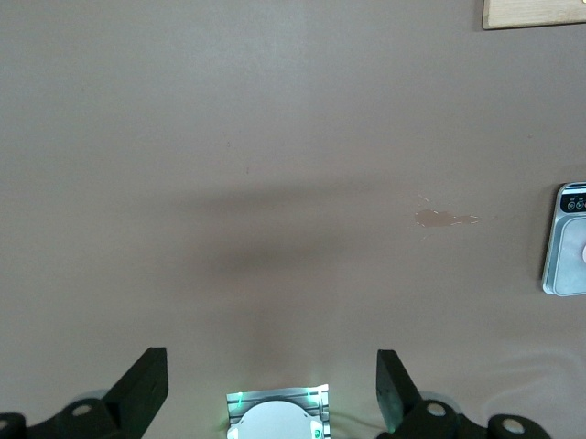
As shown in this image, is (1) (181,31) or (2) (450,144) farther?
(2) (450,144)

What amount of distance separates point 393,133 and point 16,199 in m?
0.580

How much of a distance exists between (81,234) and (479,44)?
66.5cm

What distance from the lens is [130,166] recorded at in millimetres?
529

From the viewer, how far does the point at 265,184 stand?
551mm

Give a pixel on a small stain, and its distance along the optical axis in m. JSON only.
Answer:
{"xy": [443, 219], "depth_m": 0.589}

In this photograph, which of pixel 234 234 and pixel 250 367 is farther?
pixel 250 367

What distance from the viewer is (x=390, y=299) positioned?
0.631 metres

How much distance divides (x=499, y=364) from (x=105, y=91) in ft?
2.749

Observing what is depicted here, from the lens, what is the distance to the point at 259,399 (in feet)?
2.245

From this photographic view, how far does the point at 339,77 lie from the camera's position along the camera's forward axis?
50.8cm

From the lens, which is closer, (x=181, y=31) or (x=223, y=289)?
(x=181, y=31)

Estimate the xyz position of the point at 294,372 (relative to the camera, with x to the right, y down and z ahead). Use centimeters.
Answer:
(-0.3, 28.2, 66.8)

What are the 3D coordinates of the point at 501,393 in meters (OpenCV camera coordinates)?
(0.420, 0.348, 0.719)

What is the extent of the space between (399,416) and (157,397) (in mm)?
93

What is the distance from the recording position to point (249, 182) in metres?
0.548

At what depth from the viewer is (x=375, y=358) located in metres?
0.670

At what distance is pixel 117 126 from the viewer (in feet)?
1.673
